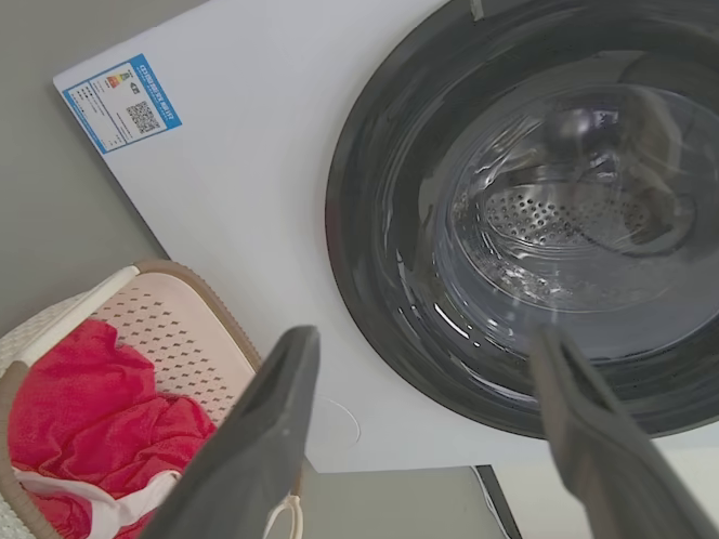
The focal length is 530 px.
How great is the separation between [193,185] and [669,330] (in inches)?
21.17

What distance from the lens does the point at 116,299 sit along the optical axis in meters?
0.542

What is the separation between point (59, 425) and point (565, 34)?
53.6 centimetres

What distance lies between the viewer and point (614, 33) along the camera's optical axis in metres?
0.386

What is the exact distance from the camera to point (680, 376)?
52.5 cm

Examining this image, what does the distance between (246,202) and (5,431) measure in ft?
1.047

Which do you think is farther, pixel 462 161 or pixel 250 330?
pixel 250 330

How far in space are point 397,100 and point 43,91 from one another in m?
0.396

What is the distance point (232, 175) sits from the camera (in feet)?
1.930

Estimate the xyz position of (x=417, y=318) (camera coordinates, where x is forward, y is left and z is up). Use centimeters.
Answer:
(58.4, -6.4, -5.5)

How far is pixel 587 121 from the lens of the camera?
45.6 centimetres

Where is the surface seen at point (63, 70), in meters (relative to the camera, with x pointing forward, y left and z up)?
(0.636, 0.323, 0.217)

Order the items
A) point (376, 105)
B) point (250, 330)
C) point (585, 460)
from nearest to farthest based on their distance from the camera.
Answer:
point (585, 460) < point (376, 105) < point (250, 330)

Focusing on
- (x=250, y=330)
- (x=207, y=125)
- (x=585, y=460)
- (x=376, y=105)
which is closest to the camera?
(x=585, y=460)

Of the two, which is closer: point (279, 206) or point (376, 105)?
point (376, 105)

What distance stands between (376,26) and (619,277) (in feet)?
1.138

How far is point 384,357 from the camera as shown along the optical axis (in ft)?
1.994

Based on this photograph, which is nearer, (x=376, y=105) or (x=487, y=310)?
(x=376, y=105)

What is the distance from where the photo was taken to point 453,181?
0.517 metres

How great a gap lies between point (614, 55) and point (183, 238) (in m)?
0.491

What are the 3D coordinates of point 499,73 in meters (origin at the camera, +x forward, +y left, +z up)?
(0.437, -0.115, 0.162)

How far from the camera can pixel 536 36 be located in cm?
40.7

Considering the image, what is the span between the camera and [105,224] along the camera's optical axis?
25.40 inches
